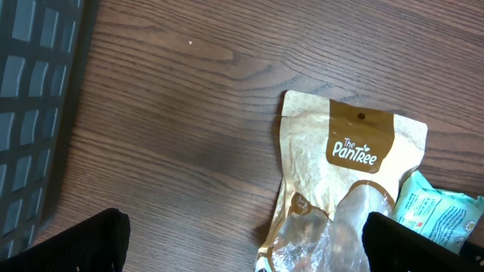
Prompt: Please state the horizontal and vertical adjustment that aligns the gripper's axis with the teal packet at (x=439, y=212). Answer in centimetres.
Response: It's 19 centimeters to the right and 10 centimeters down in the gripper's frame.

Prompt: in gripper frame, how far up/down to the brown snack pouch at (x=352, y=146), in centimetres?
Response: It's 4 centimeters down in the gripper's frame.

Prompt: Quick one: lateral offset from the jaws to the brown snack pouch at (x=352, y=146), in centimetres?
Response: Something like 10 centimeters to the right.

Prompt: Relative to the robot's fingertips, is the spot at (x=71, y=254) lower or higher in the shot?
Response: In the shot, the spot at (x=71, y=254) appears lower than the robot's fingertips.

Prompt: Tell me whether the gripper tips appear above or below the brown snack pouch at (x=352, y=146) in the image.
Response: The gripper tips appear below the brown snack pouch at (x=352, y=146) in the image.

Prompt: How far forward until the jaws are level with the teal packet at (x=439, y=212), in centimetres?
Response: 11 centimeters from the fingertips.

